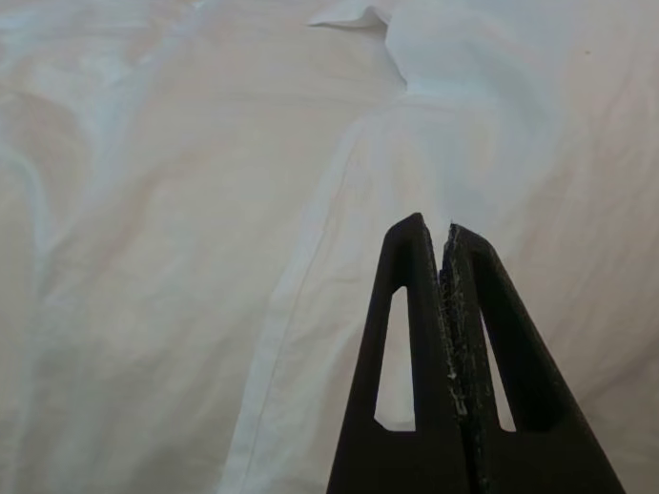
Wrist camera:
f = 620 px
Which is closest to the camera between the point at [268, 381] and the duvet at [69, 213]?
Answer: The point at [268, 381].
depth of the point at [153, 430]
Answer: It's roughly 29.8 centimeters from the lens.
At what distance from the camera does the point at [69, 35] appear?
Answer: 46.6 centimeters.
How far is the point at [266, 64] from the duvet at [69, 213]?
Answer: That's roughly 16.0 centimeters.
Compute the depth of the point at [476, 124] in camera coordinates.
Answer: 31.3 centimeters, roughly.
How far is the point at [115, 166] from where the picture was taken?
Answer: The camera is 33.9 centimeters from the point at [115, 166].
